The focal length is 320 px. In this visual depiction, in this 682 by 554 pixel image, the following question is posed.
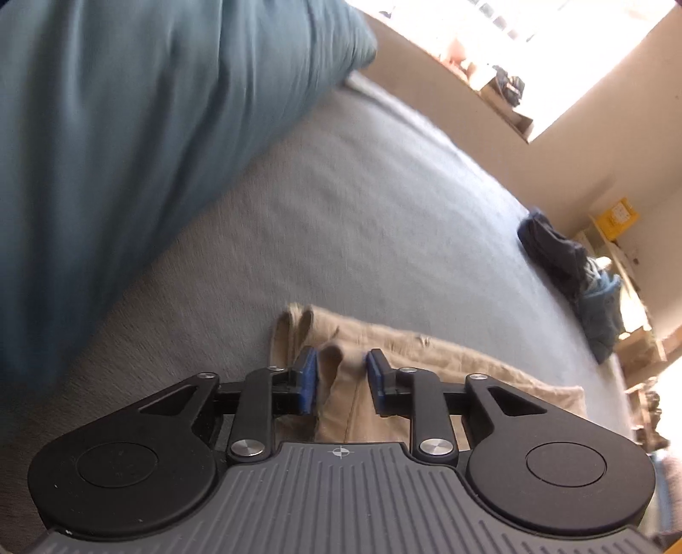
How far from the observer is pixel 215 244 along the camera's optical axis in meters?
0.209

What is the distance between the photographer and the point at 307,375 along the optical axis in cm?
10.6

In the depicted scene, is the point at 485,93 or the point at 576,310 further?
the point at 485,93

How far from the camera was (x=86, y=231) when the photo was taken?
0.259 feet

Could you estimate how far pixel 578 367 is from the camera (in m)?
0.505

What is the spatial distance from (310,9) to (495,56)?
6.435 feet

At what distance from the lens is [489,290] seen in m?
0.410

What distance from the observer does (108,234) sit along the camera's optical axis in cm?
9.3

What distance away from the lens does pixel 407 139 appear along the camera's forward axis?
550mm

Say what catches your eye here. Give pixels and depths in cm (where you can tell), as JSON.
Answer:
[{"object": "yellow box", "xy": [614, 215]}, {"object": "grey-blue bedsheet", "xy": [342, 213], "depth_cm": 31.0}, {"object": "beige garment", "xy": [447, 362]}]

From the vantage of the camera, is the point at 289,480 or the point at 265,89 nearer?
the point at 289,480

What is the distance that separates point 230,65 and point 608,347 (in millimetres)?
954

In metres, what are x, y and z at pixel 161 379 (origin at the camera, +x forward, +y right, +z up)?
(0.145, -0.096, -0.052)

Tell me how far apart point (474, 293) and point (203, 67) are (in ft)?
1.218

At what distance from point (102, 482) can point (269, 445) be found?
0.129ft

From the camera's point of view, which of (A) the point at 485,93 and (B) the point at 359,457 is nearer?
(B) the point at 359,457

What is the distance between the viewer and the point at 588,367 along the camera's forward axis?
55.2cm

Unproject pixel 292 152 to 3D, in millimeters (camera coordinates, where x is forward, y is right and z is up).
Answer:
(321, -54, 137)
